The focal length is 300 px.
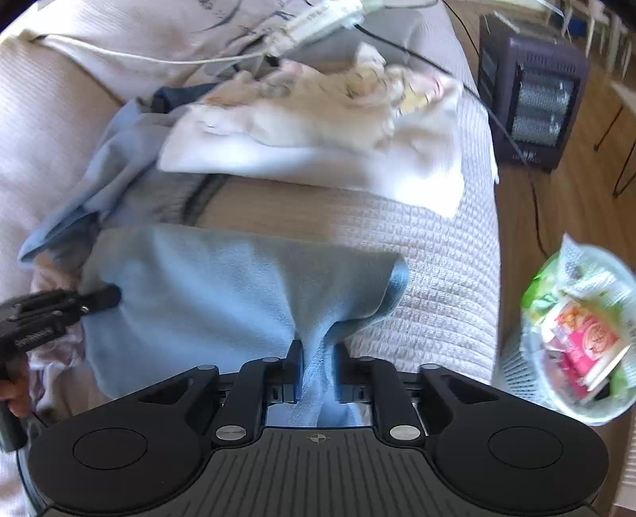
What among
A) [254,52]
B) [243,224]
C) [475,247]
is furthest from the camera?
[254,52]

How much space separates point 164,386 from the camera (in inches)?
2.87

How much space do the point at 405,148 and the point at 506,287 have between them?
52.5 cm

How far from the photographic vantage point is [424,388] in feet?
0.262

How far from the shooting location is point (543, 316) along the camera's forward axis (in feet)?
0.985

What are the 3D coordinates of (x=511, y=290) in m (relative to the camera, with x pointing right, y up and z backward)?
(0.440, -0.036, -0.580)

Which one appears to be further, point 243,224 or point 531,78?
point 531,78

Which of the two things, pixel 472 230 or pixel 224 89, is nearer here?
pixel 472 230

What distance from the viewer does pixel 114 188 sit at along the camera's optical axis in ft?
0.996

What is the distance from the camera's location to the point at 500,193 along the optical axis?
2.245 ft

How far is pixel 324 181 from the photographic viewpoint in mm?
261

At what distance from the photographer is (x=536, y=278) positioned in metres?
0.315

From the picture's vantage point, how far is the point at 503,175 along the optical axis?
70.4 cm

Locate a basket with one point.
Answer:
[581,337]

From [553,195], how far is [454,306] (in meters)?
0.752

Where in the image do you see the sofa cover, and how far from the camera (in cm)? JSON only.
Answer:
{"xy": [434, 271], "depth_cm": 23.1}

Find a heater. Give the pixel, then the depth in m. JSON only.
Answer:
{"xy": [533, 98], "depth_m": 0.485}

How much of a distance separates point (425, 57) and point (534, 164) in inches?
22.20

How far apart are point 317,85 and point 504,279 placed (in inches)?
22.92

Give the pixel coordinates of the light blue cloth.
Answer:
[222,294]

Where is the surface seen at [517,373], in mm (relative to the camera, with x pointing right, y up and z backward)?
(328, -164, -394)
